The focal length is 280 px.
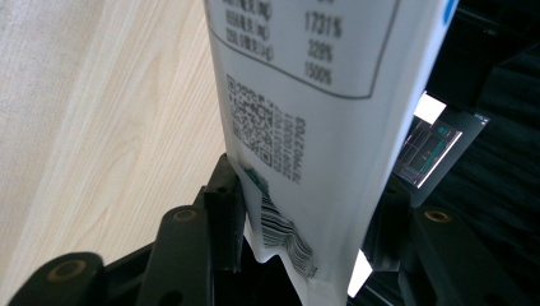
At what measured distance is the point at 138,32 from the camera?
7.46 inches

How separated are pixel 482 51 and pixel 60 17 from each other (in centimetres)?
135.1

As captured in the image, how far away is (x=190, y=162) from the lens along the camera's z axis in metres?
0.347

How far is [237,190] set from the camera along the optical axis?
8.2 cm

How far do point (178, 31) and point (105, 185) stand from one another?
148 mm

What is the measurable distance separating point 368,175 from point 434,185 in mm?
1393

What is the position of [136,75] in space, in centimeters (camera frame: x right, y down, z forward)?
(-10.0, -5.8, 20.8)

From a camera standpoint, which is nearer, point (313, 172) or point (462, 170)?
point (313, 172)

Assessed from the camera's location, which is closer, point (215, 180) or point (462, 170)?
point (215, 180)

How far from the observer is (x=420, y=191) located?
126.3cm

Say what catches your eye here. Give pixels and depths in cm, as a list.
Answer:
- pouch (306, 115): 5.4 cm

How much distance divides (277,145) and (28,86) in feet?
0.546

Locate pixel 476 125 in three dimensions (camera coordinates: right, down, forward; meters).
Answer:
(0.837, -0.109, 1.107)

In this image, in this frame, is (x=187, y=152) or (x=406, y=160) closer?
(x=187, y=152)

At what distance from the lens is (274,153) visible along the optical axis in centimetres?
6.7

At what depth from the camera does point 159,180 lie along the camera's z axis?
311 millimetres

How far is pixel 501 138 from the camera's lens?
1.384 m

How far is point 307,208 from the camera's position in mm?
69
